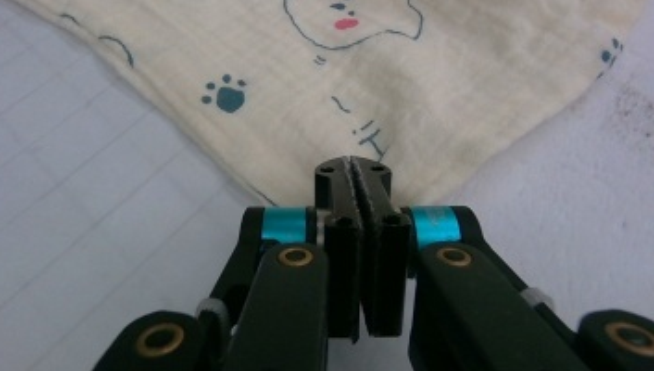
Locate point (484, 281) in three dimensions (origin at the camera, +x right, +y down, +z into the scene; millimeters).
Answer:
(25, 15, 67)

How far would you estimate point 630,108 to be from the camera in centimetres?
13.2

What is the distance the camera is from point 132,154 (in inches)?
4.79

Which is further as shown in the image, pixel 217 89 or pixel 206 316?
pixel 217 89

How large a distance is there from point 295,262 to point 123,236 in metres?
0.07

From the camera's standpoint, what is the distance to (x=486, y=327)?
5.8 cm

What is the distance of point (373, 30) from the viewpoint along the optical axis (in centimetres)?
14.5

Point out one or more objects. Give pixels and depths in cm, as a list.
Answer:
- cloth (432, 67): 13.8 cm

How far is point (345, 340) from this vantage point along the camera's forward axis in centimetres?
8.5

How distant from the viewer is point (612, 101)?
13.3 centimetres

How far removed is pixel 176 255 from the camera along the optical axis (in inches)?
4.26

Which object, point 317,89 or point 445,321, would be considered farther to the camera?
point 317,89

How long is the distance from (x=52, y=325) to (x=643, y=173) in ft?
0.55

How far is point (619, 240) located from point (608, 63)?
65mm

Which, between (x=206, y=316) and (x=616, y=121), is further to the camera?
(x=616, y=121)

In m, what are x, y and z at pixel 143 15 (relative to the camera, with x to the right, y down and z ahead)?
(-0.070, -0.065, 0.149)

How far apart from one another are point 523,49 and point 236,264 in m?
0.12

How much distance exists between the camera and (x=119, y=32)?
0.14 m
